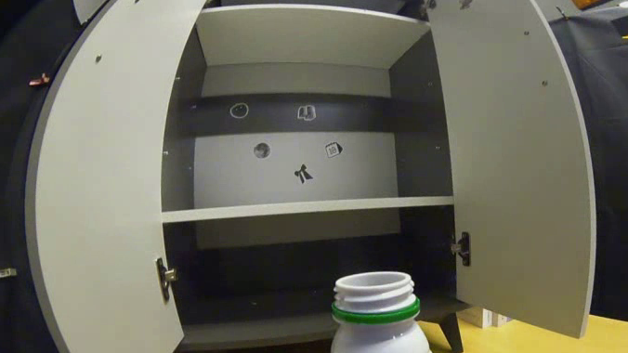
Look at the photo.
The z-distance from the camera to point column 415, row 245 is 59.6 centimetres.
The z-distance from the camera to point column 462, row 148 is 44.8 centimetres.
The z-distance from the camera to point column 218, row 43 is 62.5 centimetres.
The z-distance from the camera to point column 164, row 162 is 45.2 centimetres.
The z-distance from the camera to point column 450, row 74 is 48.4 centimetres.
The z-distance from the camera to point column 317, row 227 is 67.3 centimetres.
